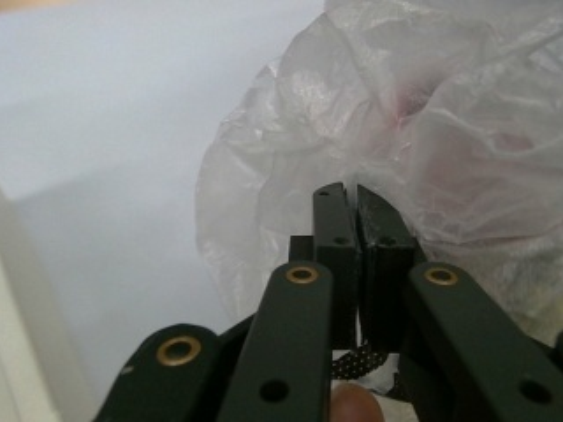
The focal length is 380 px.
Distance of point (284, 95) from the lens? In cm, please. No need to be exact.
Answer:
Approximately 12 centimetres.
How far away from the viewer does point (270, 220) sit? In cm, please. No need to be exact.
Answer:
Approximately 12 centimetres.
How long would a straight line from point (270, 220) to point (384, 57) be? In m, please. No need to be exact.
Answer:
Approximately 0.06 metres.
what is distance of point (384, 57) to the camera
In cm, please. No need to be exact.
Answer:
Approximately 11 centimetres.
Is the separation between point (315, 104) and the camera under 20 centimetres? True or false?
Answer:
True.
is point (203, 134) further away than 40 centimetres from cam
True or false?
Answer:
False.
